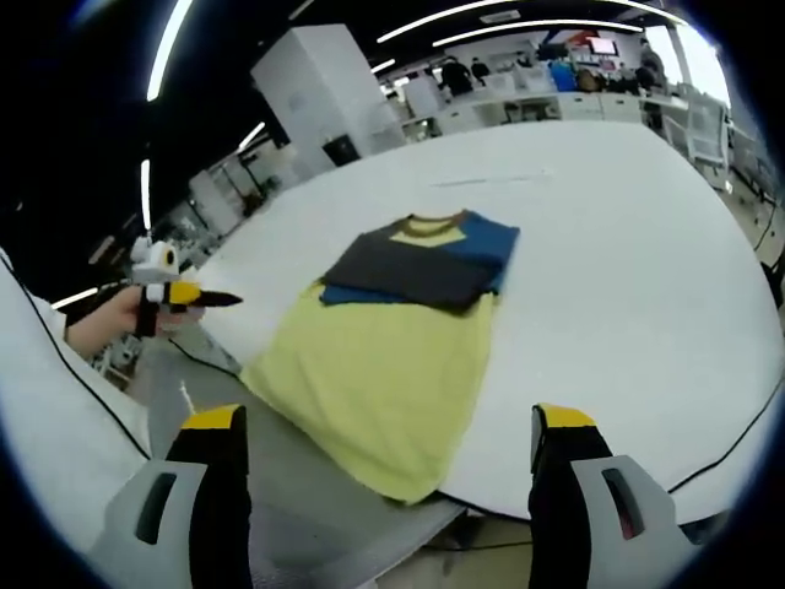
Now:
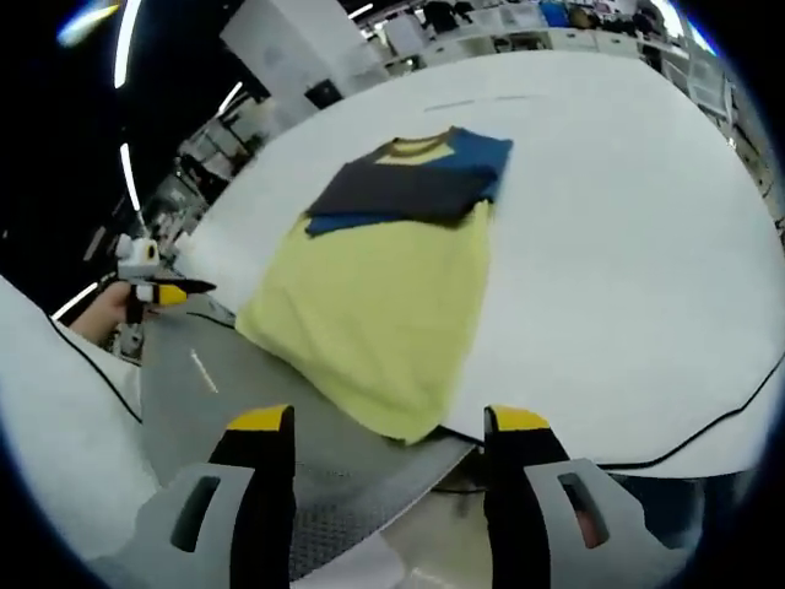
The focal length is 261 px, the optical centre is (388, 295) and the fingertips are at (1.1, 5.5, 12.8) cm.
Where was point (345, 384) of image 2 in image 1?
[351, 449]
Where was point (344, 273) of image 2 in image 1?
[355, 347]
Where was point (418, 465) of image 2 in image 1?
[414, 524]
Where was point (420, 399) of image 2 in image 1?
[418, 467]
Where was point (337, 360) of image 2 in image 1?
[344, 427]
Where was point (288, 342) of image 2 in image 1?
[297, 405]
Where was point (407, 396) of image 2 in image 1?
[407, 464]
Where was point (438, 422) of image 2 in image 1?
[435, 487]
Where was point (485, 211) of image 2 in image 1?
[490, 302]
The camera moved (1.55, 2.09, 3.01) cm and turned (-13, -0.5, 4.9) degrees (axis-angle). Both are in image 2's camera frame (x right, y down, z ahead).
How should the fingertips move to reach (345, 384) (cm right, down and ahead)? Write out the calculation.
In image 1: (351, 449)
Lens distortion: large, but it mostly cancels out here
Corrected for the turn = (351, 449) rotated by (13, 0.5, -4.9) degrees = (366, 380)
Shift in x = 366 - 345 = 21 px
Pixels from centre = 366 - 388 = -22 px
Depth = (focal length * move right - pixels from centre * move ahead) / shift = (261 * 1.55 - (-22) * 3.01) / 21 = (404.55 - (-66.22)) / 21 = 470.77 / 21 = 22.4 cm
Right of the camera: about -3.9 cm
Down from the camera: about 8.1 cm
From the fingertips = (right, down, depth) - fingertips = (-3.9, 8.1, 22.4) - (1.1, 5.5, 12.8) = (-5.0, 2.6, 9.6) cm
Between the fingers? no
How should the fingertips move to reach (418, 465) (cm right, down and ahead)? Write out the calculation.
In image 1: (414, 524)
Lens distortion: too large to triangulate
Estimated depth: about 14.8 cm
Right of the camera: about 2.1 cm
Down from the camera: about 11.5 cm
From the fingertips = (right, down, depth) - fingertips = (2.1, 11.5, 14.8) - (1.1, 5.5, 12.8) = (1.0, 6.0, 2.0) cm
Between the fingers? no
